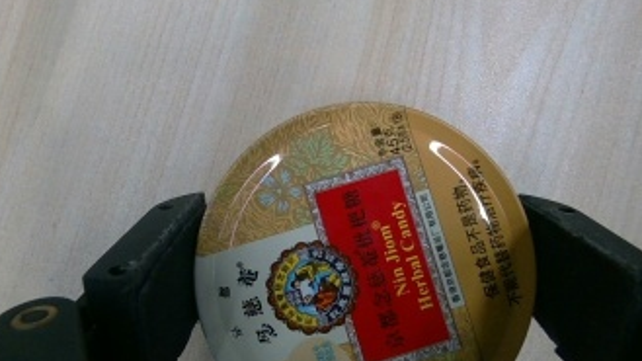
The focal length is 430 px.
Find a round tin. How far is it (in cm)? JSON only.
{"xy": [365, 256], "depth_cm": 8.7}
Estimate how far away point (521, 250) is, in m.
0.076
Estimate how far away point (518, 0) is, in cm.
11.6
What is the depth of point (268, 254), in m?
0.079
